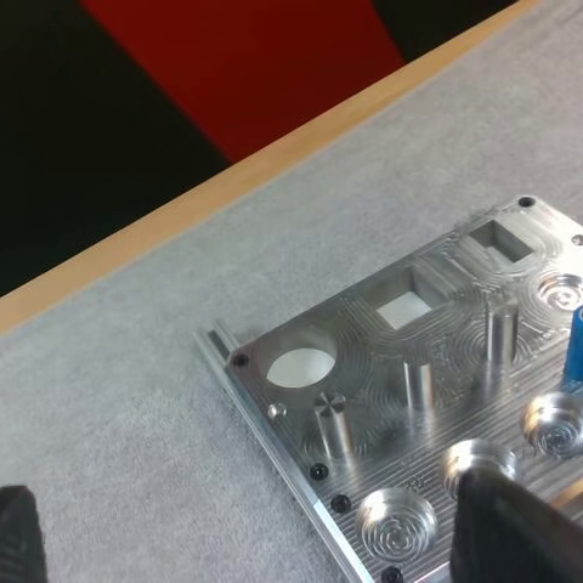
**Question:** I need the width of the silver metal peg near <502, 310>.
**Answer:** Looks like 0.6 in.

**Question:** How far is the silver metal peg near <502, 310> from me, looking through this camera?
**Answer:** 15.7 in from the camera.

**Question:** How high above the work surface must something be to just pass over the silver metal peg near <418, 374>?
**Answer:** Its top is 3.9 in up.

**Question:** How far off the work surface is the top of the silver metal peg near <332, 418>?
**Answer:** Its top is 4.0 in up.

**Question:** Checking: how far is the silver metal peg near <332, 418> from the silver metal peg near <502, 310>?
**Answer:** Around 4.3 in, point to point.

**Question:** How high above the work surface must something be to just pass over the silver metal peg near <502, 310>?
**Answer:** It reaches 4.0 in.

